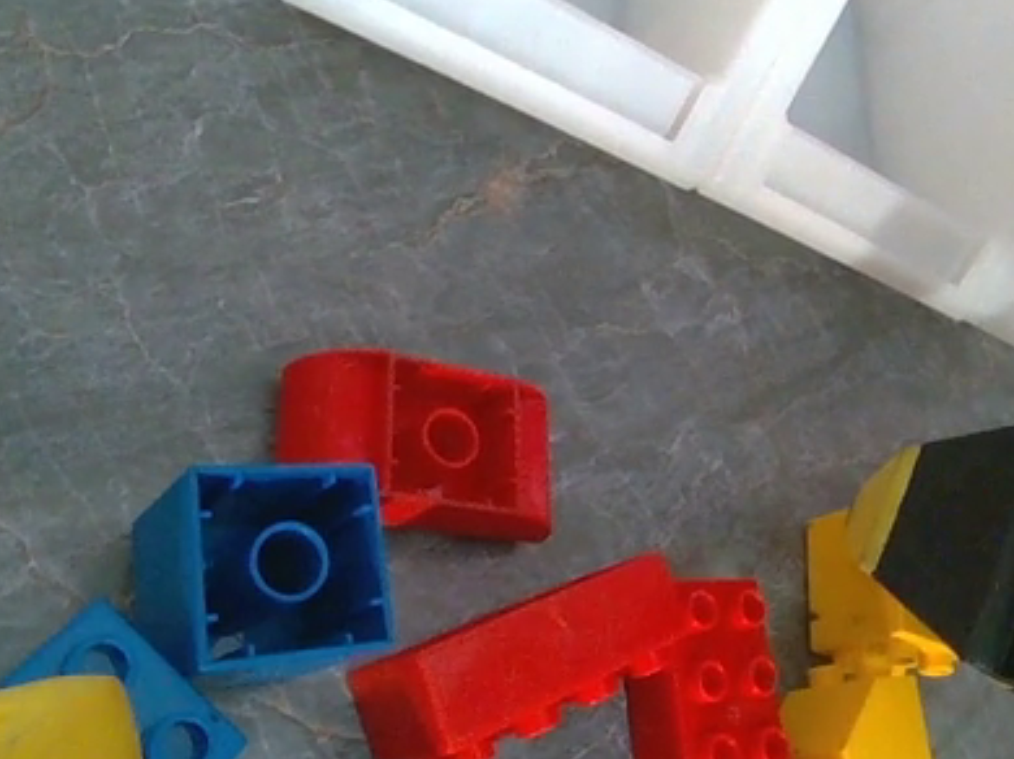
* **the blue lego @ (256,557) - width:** 4.5 centimeters
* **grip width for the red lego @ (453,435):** 3.4 centimeters
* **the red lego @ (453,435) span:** 5.8 centimeters
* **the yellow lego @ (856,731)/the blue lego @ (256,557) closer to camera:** the blue lego
